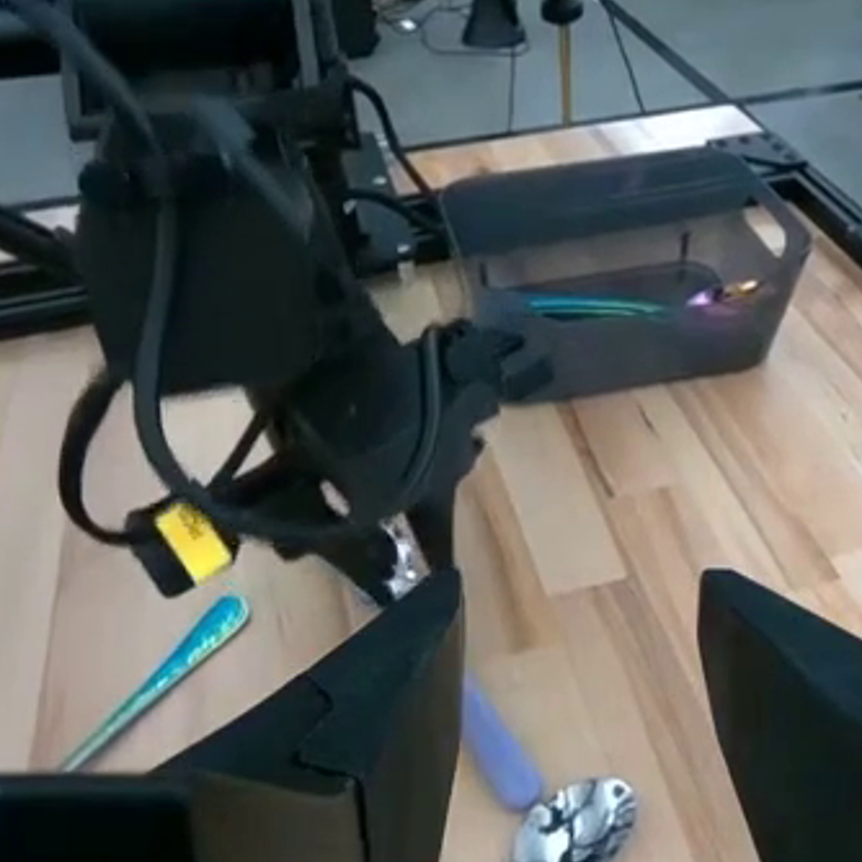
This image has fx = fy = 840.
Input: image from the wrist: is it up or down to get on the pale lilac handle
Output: Down
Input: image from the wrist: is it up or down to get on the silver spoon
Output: Down
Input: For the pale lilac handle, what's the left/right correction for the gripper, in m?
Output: 0.016m to the left
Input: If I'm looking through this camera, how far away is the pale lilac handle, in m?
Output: 0.339m
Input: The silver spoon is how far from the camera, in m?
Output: 0.304m
